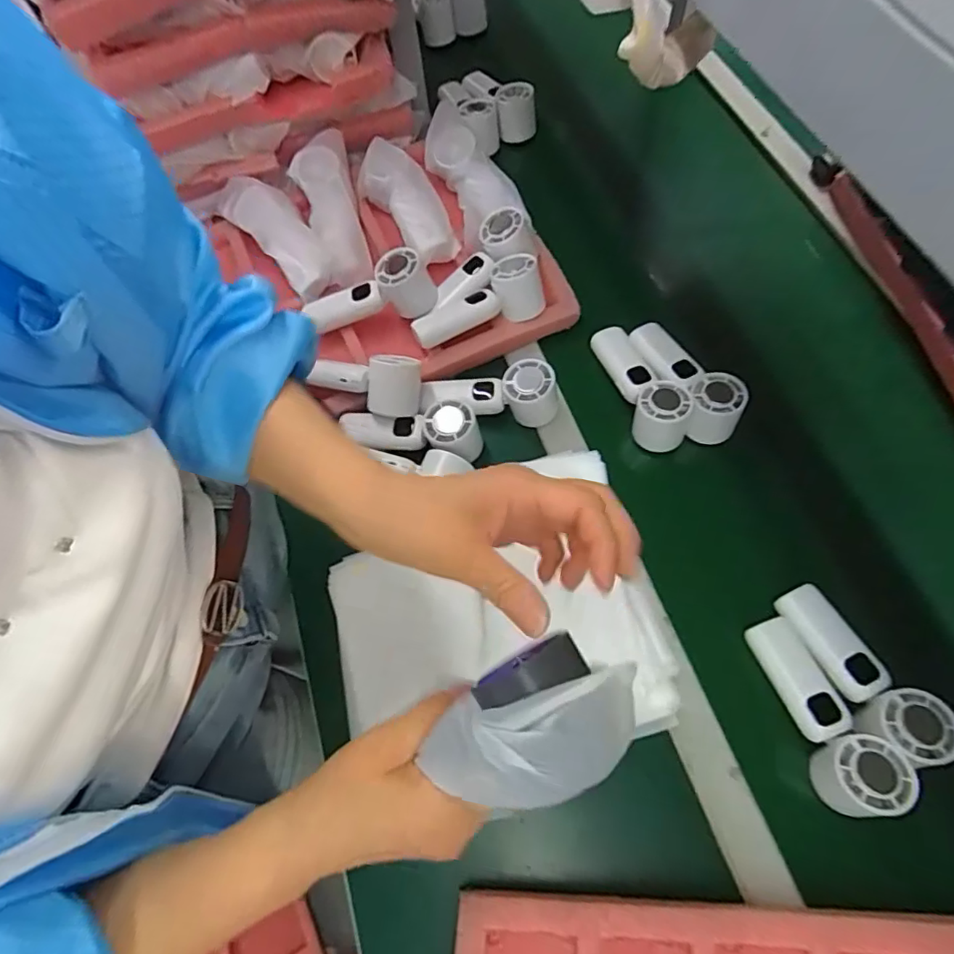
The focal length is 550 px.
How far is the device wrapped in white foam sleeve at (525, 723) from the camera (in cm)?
25.0
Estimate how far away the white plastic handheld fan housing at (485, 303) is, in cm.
62.3
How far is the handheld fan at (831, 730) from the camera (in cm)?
45.3
